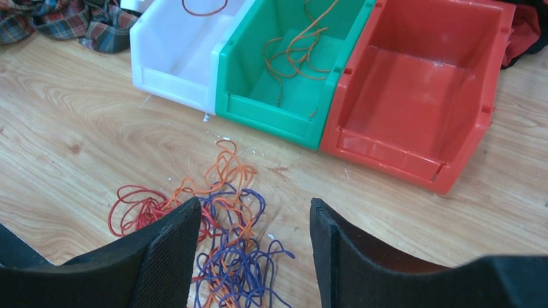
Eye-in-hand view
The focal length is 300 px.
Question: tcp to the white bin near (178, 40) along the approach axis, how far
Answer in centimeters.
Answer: 30.0 cm

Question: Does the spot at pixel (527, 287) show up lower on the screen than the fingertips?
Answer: yes

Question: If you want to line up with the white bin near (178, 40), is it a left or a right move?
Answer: left

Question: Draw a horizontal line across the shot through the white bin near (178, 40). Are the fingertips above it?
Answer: no

